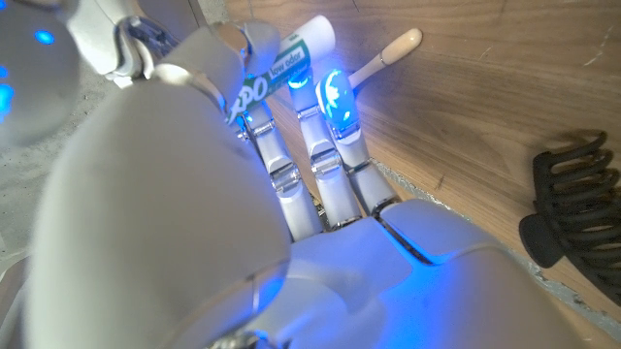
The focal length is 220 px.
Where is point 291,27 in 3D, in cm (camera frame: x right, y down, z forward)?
(-2.7, -26.6, 41.2)

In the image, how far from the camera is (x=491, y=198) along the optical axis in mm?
216

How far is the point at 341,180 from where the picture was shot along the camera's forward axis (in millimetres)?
125

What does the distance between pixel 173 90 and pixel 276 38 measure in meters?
0.067

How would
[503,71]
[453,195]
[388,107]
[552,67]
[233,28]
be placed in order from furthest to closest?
[388,107]
[453,195]
[503,71]
[552,67]
[233,28]

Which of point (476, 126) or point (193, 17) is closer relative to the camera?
point (193, 17)

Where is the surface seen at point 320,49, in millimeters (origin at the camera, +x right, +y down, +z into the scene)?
(9, -70, 127)

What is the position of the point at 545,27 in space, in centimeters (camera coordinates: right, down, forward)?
(15.8, -9.2, 14.4)

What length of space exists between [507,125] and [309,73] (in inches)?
6.90

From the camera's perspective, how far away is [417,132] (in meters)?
0.260

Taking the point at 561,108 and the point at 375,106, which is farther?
the point at 375,106

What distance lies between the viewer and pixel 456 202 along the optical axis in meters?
0.251

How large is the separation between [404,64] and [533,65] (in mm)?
109

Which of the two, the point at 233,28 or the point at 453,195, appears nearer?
the point at 233,28

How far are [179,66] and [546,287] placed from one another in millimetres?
325

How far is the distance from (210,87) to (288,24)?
422 mm

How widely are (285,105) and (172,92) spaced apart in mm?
558

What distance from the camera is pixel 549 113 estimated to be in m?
0.158

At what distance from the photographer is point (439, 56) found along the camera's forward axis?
0.678 feet

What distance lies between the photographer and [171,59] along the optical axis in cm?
7.5

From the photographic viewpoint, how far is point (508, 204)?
0.205 metres

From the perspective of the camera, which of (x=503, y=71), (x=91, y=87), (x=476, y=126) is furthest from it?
(x=91, y=87)

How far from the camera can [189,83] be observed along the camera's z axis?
0.071 meters
